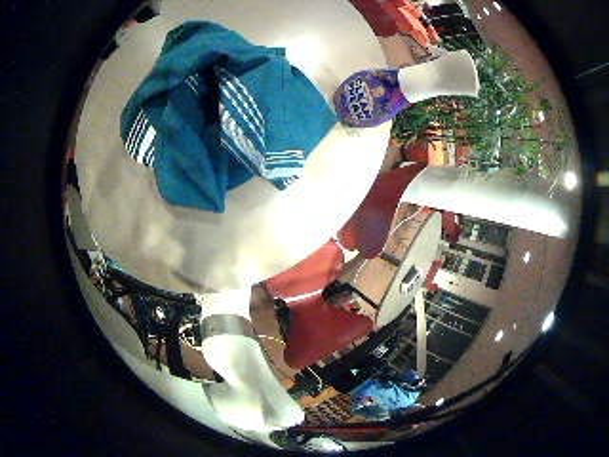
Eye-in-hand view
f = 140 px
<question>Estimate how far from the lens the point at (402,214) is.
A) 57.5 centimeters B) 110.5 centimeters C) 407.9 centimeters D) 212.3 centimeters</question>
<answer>D</answer>
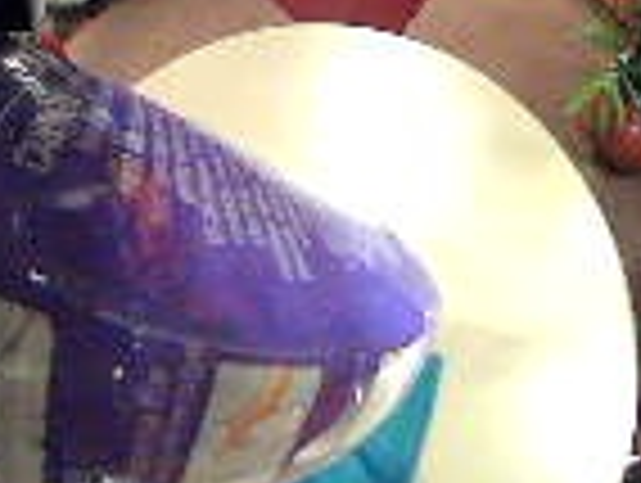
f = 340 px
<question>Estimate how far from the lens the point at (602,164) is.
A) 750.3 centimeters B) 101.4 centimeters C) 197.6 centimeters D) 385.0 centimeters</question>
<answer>B</answer>
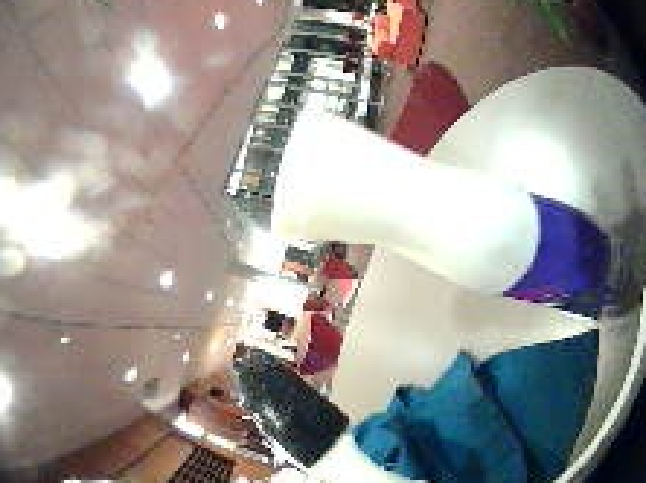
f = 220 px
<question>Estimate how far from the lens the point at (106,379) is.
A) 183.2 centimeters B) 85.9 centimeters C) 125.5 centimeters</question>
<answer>A</answer>
